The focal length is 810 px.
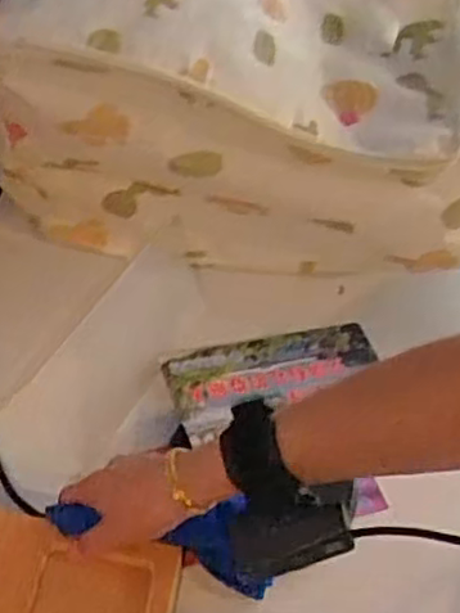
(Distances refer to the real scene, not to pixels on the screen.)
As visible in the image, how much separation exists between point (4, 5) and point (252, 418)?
41.1 centimetres

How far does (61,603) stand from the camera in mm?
537

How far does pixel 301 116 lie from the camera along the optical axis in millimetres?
668

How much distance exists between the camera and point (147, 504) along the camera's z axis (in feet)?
1.77

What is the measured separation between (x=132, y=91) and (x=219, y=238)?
0.593 feet

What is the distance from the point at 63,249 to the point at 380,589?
404 millimetres

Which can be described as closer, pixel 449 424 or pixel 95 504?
pixel 449 424

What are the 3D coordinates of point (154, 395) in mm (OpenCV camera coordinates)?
(-64, 75, 686)

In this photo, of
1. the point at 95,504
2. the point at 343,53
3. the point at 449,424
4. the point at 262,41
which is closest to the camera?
the point at 449,424

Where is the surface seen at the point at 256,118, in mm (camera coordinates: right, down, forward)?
(21, -153, 655)

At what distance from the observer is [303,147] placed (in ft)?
2.20

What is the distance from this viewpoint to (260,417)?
1.623ft

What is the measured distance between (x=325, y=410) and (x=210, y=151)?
29.7 centimetres

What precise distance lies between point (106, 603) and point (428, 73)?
522mm

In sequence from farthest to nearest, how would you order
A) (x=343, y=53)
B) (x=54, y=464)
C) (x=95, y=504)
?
(x=343, y=53)
(x=54, y=464)
(x=95, y=504)

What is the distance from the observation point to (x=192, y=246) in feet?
2.50

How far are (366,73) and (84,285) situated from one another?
1.070 feet

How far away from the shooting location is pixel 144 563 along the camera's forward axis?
0.56 metres

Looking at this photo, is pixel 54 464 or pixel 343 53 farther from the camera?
pixel 343 53

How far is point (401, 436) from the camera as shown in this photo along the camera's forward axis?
446mm

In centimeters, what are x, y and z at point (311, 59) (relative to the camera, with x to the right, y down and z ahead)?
(7.3, -22.4, 72.9)

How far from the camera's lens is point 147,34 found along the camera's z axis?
62.5 cm
